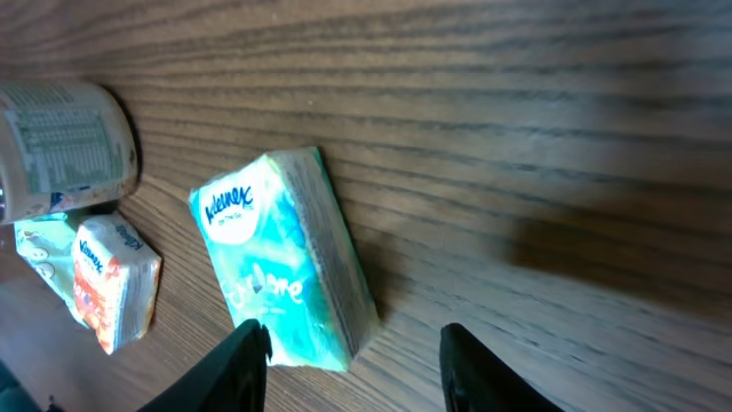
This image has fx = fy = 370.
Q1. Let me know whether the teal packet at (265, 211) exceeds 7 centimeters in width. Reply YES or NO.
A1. NO

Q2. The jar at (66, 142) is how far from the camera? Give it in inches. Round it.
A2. 7

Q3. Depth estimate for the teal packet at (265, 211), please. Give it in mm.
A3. 116

